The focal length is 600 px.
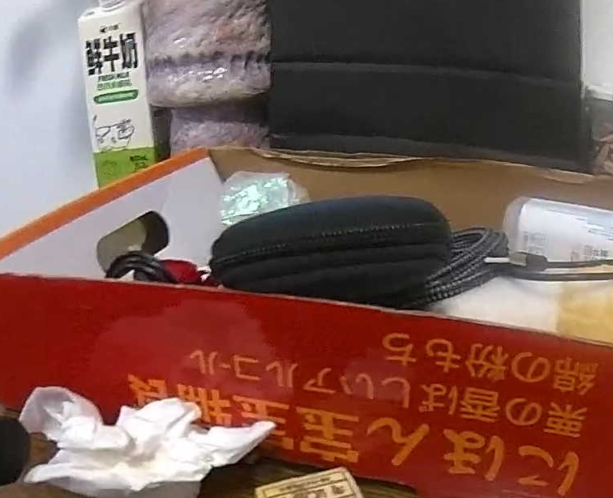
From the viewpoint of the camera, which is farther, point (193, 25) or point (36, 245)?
point (193, 25)

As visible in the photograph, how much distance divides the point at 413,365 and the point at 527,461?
46 millimetres

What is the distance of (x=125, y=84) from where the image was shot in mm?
601

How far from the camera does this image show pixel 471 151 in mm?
469

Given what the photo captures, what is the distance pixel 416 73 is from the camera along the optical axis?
18.50 inches

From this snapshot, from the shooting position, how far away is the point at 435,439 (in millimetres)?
171

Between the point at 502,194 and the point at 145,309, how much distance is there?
0.825 ft

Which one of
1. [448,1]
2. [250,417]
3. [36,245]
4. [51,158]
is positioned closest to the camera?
[250,417]

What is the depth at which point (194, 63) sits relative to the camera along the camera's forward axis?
1.733 ft

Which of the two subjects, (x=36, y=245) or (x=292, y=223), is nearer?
(x=292, y=223)

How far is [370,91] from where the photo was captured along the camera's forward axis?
49.0 cm

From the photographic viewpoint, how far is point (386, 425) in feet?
0.577

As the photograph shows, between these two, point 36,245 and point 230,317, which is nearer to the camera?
point 230,317

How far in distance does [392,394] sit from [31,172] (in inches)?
31.70

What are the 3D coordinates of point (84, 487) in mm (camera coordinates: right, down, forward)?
(-68, 69, 162)

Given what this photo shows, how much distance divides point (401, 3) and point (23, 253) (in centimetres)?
35.0

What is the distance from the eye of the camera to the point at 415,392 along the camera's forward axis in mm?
168

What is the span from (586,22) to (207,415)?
0.503 m

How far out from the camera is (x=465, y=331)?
0.155 metres

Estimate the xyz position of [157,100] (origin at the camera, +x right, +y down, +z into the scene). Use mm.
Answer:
(-138, -147, 553)

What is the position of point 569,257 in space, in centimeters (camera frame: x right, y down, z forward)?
(12.6, -0.2, 27.2)

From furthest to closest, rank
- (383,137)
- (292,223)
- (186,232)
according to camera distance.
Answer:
(383,137) > (186,232) > (292,223)

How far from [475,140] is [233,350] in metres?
0.344
